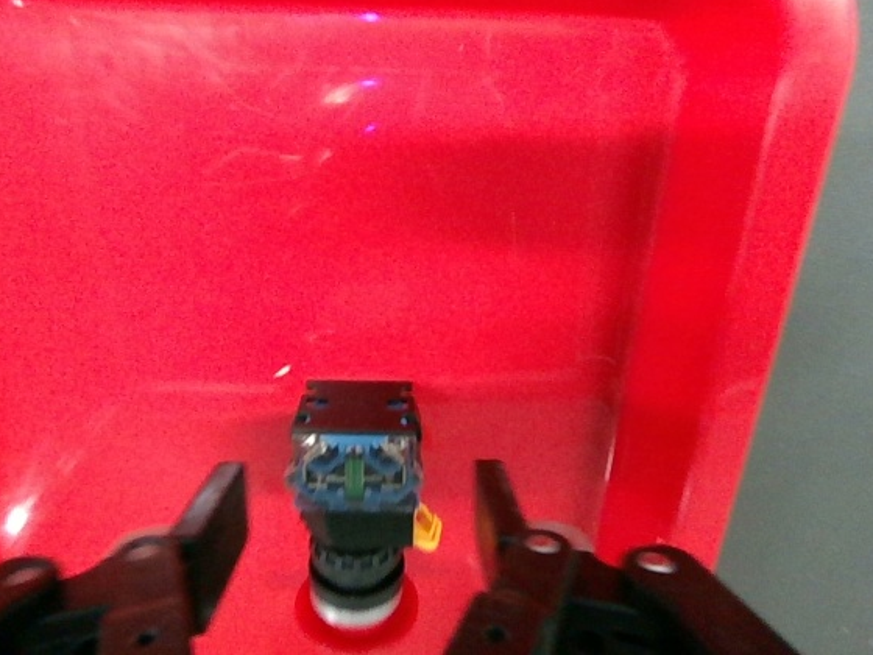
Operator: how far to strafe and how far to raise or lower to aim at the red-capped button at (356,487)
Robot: Shift it 0.001m to the left and 0.009m up.
